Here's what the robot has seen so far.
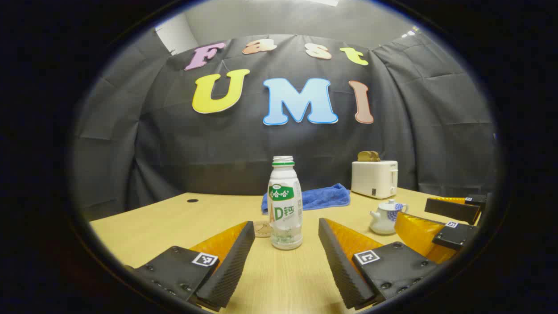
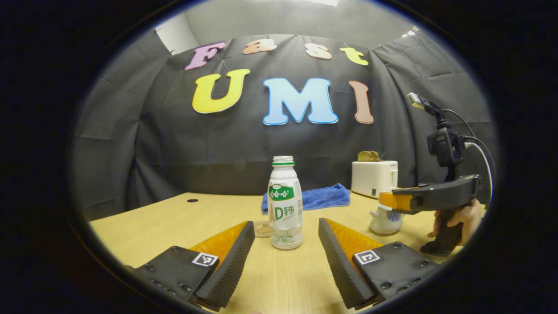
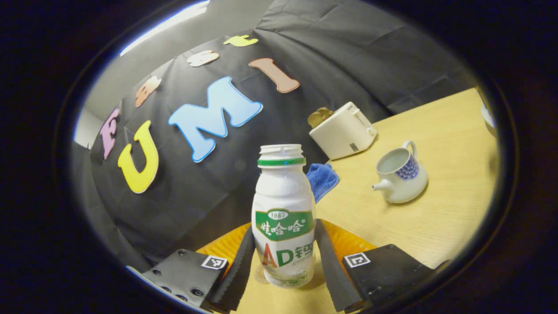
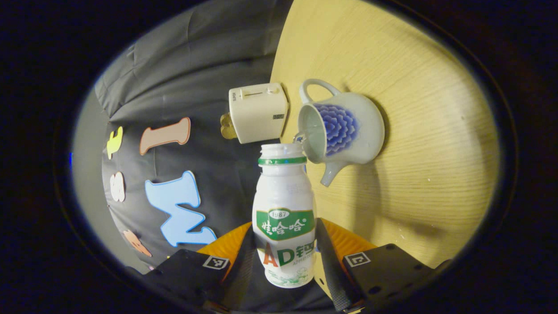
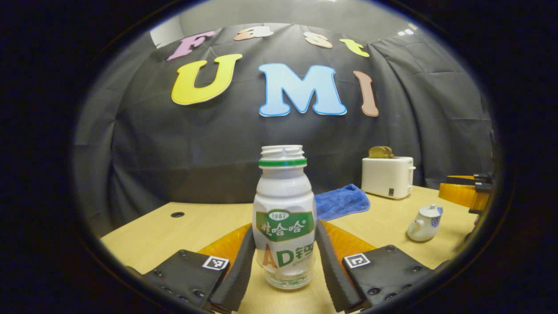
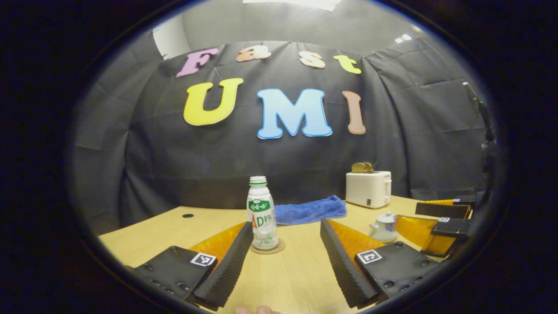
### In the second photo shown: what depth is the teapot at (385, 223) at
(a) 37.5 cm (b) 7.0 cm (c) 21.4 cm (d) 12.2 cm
(c)

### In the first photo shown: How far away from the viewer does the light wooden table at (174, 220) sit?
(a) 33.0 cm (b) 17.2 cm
(a)

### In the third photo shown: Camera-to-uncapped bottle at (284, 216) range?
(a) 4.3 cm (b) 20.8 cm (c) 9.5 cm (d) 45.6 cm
(c)

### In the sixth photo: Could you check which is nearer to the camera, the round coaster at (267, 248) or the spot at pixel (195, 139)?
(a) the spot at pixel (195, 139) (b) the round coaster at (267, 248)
(b)

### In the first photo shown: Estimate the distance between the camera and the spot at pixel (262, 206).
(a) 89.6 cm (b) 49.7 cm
(b)

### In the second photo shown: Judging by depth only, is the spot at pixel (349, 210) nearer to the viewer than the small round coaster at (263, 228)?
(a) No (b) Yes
(a)

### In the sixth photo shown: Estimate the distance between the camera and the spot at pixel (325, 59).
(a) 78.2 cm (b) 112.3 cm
(a)

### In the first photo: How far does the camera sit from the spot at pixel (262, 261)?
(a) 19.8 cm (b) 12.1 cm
(a)

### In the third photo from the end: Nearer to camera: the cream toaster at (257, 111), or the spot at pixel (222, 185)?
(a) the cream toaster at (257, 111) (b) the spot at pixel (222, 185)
(a)

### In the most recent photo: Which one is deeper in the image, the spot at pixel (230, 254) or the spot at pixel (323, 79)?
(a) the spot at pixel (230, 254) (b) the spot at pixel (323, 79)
(b)

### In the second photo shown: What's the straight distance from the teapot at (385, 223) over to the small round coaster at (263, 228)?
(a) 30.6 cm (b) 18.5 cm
(a)

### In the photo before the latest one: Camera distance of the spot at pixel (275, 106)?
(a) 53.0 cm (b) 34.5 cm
(a)

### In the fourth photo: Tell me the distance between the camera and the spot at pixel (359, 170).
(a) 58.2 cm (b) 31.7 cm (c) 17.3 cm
(c)

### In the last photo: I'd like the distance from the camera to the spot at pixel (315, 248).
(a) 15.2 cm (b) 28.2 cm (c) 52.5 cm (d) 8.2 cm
(b)

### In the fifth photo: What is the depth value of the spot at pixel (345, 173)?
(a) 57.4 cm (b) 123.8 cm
(a)

